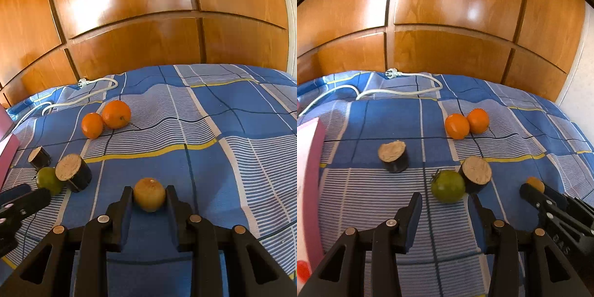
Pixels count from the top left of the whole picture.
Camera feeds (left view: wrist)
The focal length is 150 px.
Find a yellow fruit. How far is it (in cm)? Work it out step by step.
Location: (150, 194)
Edge pixels: (138, 205), (160, 183)
Size in pixels = sqrt((160 - 138)**2 + (205 - 183)**2) = 31 px
Physical size ~ 2.4 cm
Depth = focal length * physical size / size in pixels = 150 * 2.4 / 31 = 11.6 cm
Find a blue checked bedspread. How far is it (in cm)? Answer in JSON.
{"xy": [262, 151], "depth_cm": 12.9}
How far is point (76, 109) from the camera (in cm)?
27.2
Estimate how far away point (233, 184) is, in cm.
11.0
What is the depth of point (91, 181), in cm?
15.0
